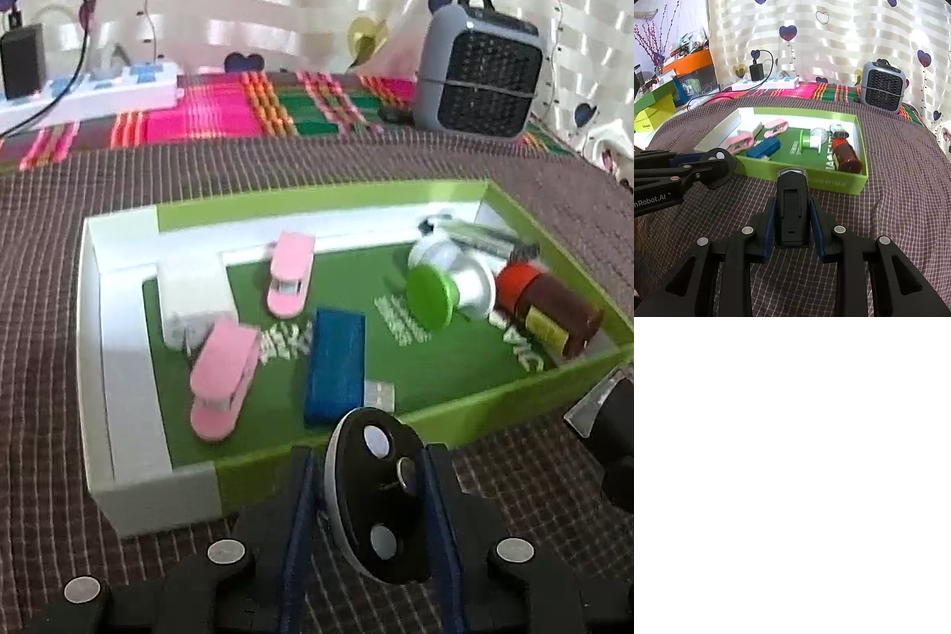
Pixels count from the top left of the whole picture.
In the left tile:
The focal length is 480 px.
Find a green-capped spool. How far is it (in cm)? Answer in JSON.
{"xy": [432, 296], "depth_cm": 22.0}
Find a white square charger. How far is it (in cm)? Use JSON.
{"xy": [191, 301], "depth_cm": 19.1}
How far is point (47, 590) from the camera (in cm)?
11.8
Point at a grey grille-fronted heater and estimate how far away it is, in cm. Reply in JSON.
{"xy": [478, 67], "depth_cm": 35.9}
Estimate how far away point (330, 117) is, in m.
0.41
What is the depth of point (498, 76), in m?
0.37
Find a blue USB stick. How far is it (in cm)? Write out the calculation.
Position in the image: (336, 372)
Edge pixels: (307, 367), (365, 368)
Size in the image = √((365 − 307)² + (368 − 367)²) = 58 px
Actual size ≈ 2.3 cm
Depth = focal length × actual size / size in the image = 480 × 2.3 / 58 = 19.0 cm
